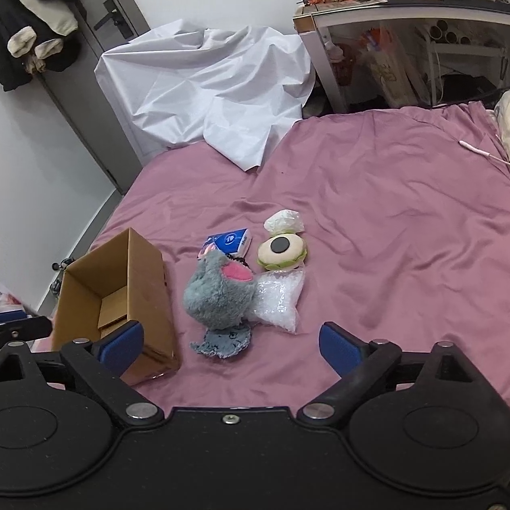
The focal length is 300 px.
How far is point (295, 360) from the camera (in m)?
0.294
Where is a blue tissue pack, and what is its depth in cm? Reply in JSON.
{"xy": [233, 243], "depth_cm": 42.1}
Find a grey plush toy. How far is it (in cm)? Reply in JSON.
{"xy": [219, 292], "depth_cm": 29.9}
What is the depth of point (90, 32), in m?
0.979
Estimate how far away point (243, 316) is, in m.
0.343
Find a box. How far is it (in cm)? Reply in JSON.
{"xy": [116, 285], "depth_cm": 49.9}
